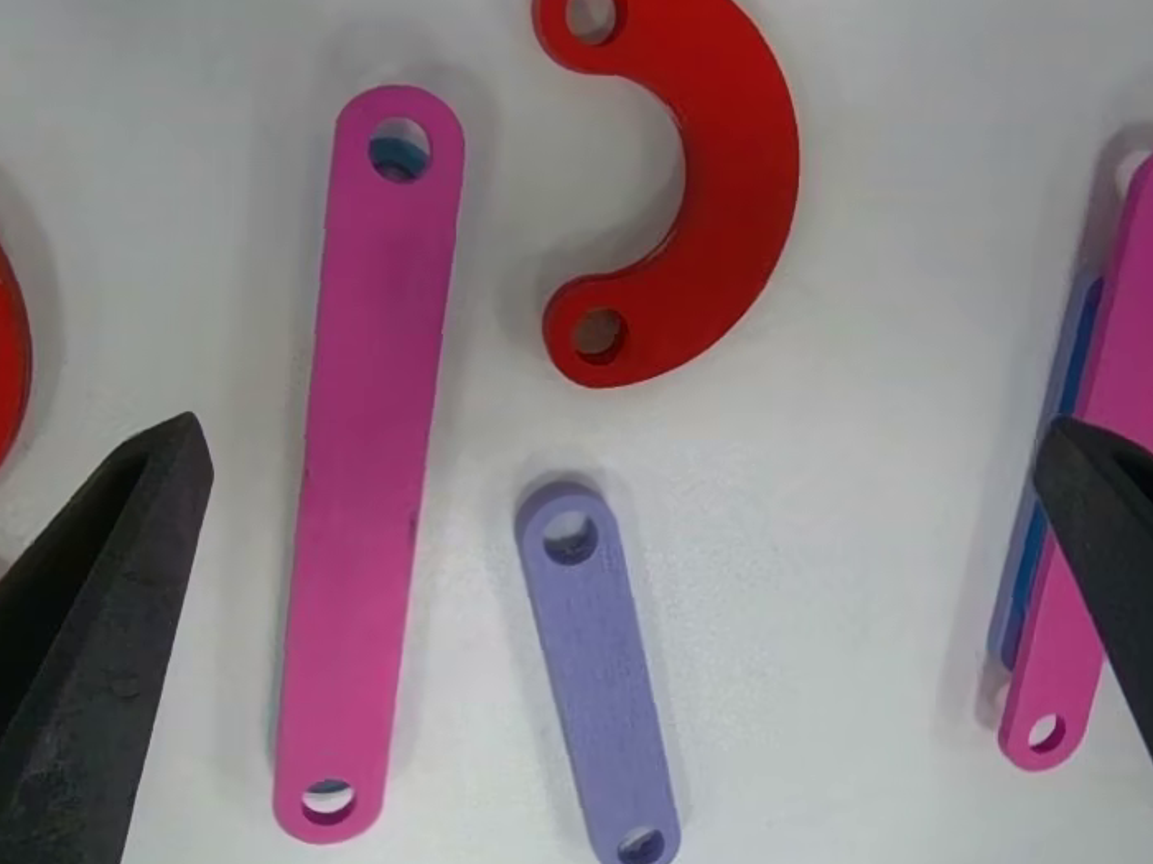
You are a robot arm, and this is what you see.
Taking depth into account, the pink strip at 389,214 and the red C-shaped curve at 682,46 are 0.055 m apart.
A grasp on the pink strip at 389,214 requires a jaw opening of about 0.020 m.
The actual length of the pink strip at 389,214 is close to 0.130 m.
